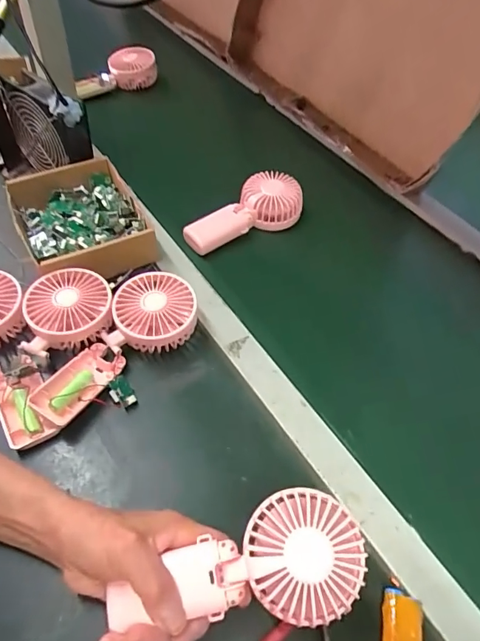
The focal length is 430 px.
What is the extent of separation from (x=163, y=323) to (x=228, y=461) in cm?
15.5

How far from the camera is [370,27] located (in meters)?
0.89

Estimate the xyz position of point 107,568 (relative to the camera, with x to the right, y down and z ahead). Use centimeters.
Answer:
(-9.0, 16.7, 29.0)

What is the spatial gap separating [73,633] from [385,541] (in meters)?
0.26

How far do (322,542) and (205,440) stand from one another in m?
0.15

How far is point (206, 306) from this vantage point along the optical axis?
51.3cm

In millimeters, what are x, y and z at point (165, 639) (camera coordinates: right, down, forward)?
(-50, 213, 287)

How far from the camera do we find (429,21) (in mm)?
972

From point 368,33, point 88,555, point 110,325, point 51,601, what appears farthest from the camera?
point 368,33

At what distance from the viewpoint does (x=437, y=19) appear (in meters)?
0.98

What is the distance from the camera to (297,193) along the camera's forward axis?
1.976 ft

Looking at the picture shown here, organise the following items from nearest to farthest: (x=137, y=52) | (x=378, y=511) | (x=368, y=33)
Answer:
(x=378, y=511)
(x=137, y=52)
(x=368, y=33)

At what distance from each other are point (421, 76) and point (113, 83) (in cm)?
79.0

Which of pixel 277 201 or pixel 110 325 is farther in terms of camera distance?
pixel 277 201

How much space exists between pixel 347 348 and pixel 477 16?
946mm

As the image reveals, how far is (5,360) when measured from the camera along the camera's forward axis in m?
0.46

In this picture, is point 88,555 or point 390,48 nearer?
point 88,555

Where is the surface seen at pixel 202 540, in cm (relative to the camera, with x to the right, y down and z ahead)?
(-2.8, 16.4, 32.1)

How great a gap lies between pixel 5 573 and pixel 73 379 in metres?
0.16

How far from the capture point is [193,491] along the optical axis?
0.40 metres

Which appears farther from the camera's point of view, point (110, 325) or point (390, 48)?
point (390, 48)

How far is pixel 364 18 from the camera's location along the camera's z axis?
857mm

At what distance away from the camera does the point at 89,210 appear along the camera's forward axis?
0.55 meters
